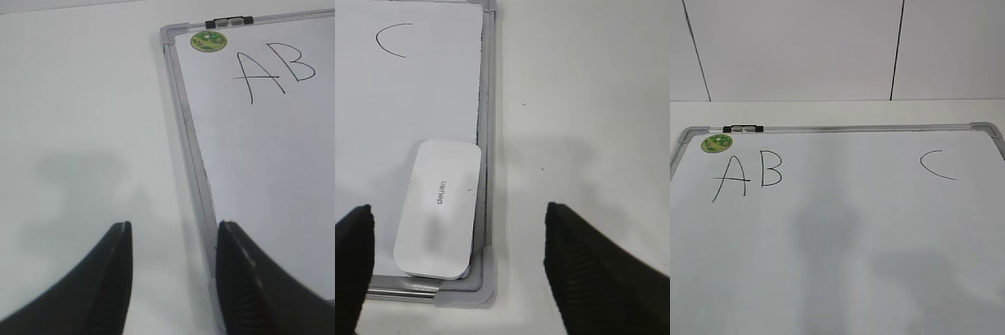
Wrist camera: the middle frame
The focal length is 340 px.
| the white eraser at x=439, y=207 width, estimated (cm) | 6 |
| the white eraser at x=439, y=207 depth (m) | 0.31 |
